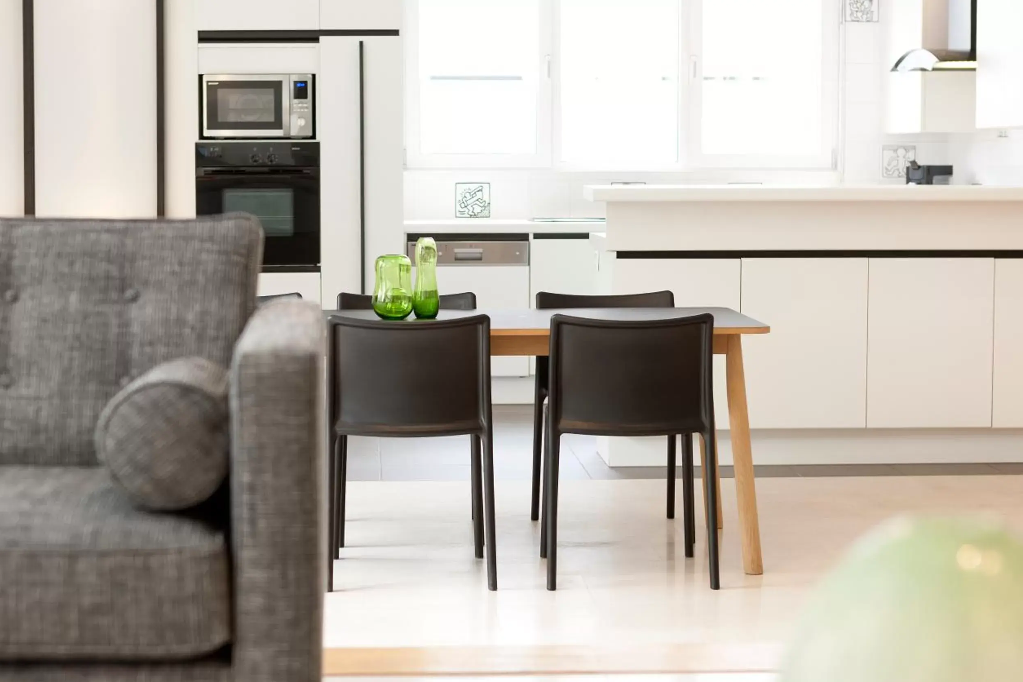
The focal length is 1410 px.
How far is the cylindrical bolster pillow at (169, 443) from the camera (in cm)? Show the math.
Edge pixels: (179, 358), (178, 511)
Real size ≈ 21.8 cm
Size in the image = √((179 − 178)² + (511 − 358)²) = 153 px
Depth = focal length × real size ÷ size in the image = 1410 × 21.8 ÷ 153 = 200.9 cm
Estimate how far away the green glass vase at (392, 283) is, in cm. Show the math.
Edge pixels: (392, 254), (392, 320)
Real size ≈ 18.0 cm
Size in the image = 320 − 254 = 66 px
Depth = focal length × real size ÷ size in the image = 1410 × 18.0 ÷ 66 = 384.5 cm
